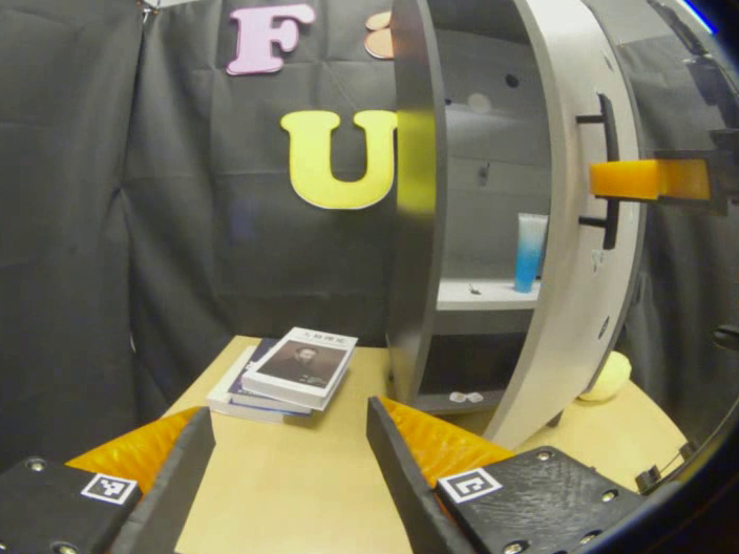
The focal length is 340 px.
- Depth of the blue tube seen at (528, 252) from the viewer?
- 51.4 centimetres.
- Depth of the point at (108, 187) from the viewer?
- 73.2 centimetres.
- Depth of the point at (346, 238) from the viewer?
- 95.3 centimetres.
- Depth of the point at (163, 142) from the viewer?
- 80.4 centimetres.
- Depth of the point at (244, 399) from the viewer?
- 61.7 centimetres.
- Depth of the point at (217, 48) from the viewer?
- 77.9 centimetres.
